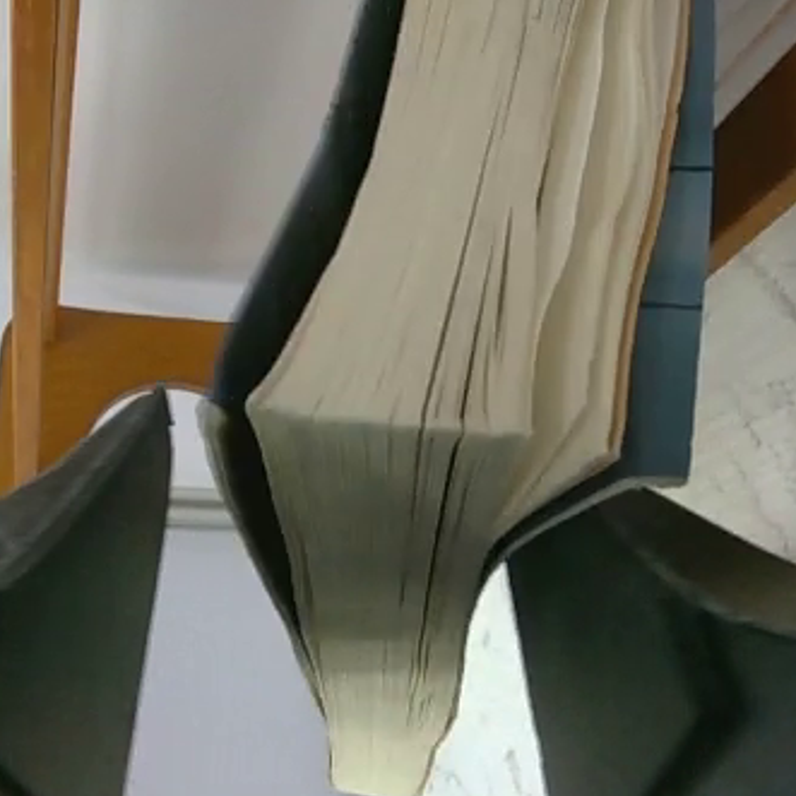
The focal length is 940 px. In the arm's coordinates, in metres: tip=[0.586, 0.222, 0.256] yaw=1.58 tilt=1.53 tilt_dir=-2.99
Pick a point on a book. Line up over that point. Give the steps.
Book: pixel (431, 373)
Where the gripper would land: right of the image
Error right in the image: about 0.058 m (measured in the arm's xy plane; from this camera angle, the point appears left of the landing spot)
Error up in the image: about -0.022 m
Image right, in the arm's axes = (cos(yaw), sin(yaw)) = (cos(1.58), sin(1.58)) = (-0.009, 1.000)
Image up, in the arm's axes = (-sin(yaw), cos(yaw)) = (-1.000, -0.009)
Move = error right * image right + error up * image up = 0.058 * (-0.009, 1.000) + (-0.022) * (-1.000, -0.009) = (0.021, 0.058) m
Target = tip + move = (0.586, 0.222) + (0.021, 0.058) = (0.607, 0.280) m
Distance to move = sqrt(0.021^2 + 0.058^2) = 0.062 m
Lined up before the move (within 0.02 m)? 0.062 >= 0.02, so no
